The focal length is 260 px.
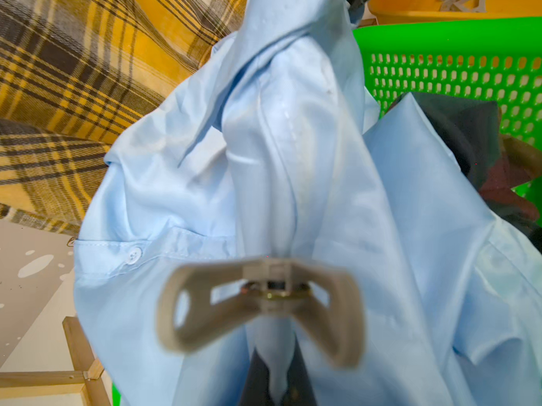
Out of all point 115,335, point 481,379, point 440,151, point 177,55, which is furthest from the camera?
point 177,55

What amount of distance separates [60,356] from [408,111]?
0.602 m

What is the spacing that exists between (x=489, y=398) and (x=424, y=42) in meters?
0.220

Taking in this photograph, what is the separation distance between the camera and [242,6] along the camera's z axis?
35.1 centimetres

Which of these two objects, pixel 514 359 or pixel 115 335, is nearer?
pixel 514 359

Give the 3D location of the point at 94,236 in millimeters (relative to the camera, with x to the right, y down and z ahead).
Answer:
(-129, 23, 192)

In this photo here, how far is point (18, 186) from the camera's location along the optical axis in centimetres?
15.8

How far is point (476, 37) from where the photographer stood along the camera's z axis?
0.599ft

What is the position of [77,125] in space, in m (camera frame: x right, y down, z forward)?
(-0.171, -0.065, 0.229)

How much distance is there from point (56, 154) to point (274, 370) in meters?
0.193

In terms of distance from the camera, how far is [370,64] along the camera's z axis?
24.7 cm

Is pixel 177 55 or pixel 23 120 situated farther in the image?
pixel 177 55

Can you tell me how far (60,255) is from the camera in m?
0.571

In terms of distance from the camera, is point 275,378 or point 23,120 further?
point 23,120

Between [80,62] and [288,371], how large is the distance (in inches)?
10.49

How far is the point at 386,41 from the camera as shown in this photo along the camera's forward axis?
0.225 metres

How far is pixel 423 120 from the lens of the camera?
0.451 feet

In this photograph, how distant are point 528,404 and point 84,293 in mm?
234

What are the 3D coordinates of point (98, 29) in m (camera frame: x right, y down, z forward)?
(-0.160, -0.151, 0.237)

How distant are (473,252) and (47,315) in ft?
2.310

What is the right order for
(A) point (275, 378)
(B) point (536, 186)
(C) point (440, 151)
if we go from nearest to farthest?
(A) point (275, 378), (C) point (440, 151), (B) point (536, 186)

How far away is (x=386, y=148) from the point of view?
0.141 meters

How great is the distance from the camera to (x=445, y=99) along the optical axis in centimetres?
18.5
